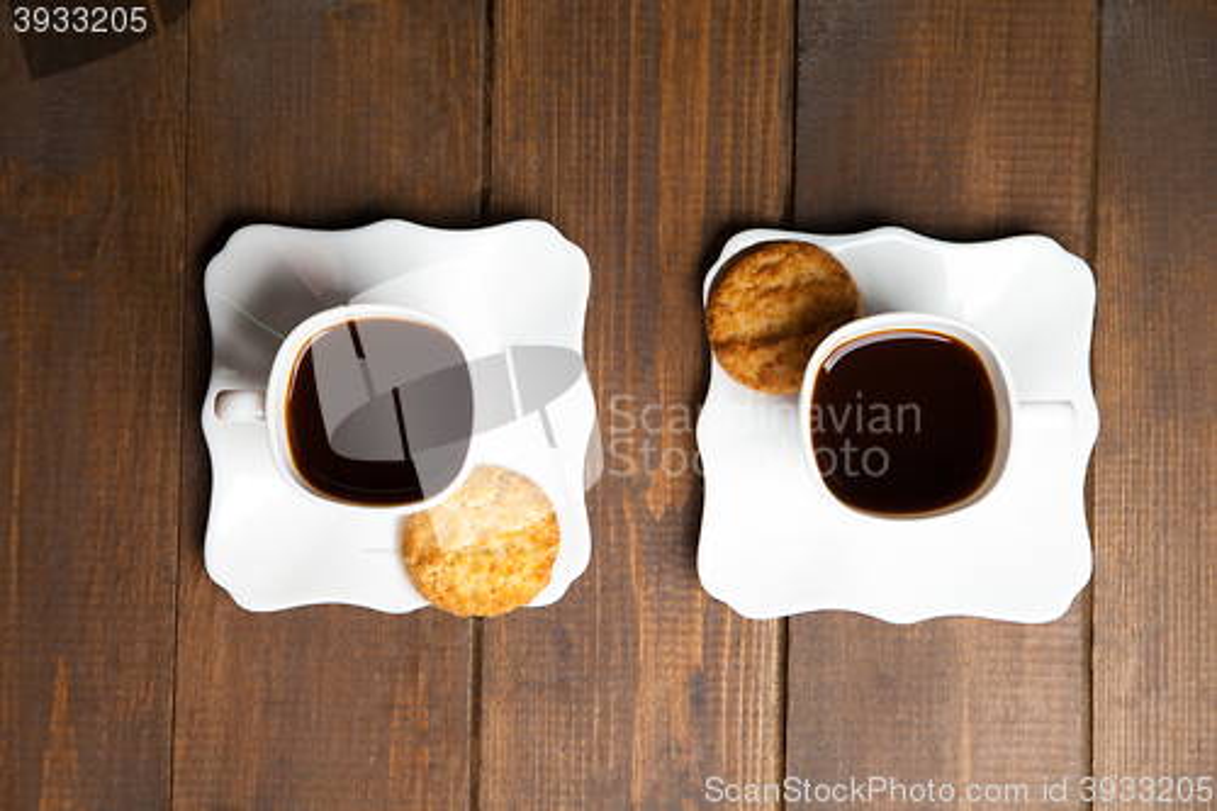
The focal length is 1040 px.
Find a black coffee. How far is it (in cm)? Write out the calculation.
Pixel: (380, 412)
Endpoints: (322, 493), (439, 332)
Span in pixels = sqrt((439 - 322)**2 + (493 - 332)**2) = 199 px
True span ~ 6.1 cm
Depth = focal length * true span / span in pixels = 1040 * 6.1 / 199 = 31.9 cm
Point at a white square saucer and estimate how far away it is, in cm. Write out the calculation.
Pixel: (940, 551)
Endpoints: (746, 614), (1091, 288)
Span in pixels = sqrt((1091 - 746)**2 + (614 - 288)**2) = 475 px
True span ~ 15.9 cm
Depth = focal length * true span / span in pixels = 1040 * 15.9 / 475 = 34.8 cm
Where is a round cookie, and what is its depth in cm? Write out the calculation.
Pixel: (777, 312)
Endpoints: (726, 371), (826, 252)
Span in pixels = sqrt((826 - 726)**2 + (371 - 252)**2) = 155 px
True span ~ 5.0 cm
Depth = focal length * true span / span in pixels = 1040 * 5.0 / 155 = 33.5 cm
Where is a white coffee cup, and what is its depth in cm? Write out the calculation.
Pixel: (281, 390)
Endpoints: (220, 393), (470, 420)
Span in pixels = sqrt((470 - 220)**2 + (420 - 393)**2) = 251 px
True span ~ 7.3 cm
Depth = focal length * true span / span in pixels = 1040 * 7.3 / 251 = 30.2 cm
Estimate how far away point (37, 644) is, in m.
0.361
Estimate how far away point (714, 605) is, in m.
0.357
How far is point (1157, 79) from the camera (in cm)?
35.9
